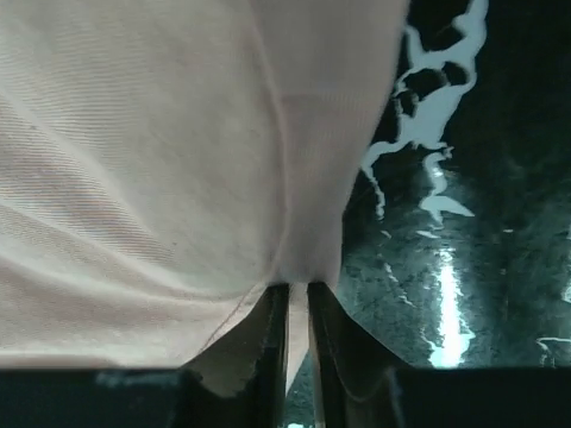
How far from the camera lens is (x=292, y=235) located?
0.134 metres

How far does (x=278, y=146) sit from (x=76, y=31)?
0.170ft

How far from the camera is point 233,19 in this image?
0.100 m

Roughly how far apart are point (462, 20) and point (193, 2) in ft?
0.180

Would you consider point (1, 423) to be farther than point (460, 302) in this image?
No

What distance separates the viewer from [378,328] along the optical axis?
161 mm

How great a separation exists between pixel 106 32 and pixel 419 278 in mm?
106

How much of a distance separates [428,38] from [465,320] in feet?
0.307

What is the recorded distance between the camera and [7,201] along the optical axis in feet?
0.451

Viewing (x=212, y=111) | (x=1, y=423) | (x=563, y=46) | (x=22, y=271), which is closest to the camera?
(x=1, y=423)

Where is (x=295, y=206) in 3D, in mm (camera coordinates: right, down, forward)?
(3, -2, 128)

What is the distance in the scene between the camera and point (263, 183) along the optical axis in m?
0.124

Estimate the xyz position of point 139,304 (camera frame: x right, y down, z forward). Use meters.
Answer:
(-0.050, 0.031, 0.159)

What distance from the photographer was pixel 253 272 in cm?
14.3

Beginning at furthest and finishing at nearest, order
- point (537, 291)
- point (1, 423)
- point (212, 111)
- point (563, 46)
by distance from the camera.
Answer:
point (537, 291) → point (212, 111) → point (563, 46) → point (1, 423)

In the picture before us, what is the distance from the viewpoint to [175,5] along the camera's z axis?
100mm

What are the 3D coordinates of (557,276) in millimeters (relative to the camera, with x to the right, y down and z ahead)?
(78, 18, 129)

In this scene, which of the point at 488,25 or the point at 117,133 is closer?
the point at 488,25

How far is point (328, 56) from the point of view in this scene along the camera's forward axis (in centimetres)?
10.2

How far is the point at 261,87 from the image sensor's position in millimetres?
109

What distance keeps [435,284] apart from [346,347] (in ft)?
0.200

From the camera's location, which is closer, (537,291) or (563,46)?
(563,46)

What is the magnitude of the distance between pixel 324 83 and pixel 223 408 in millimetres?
80
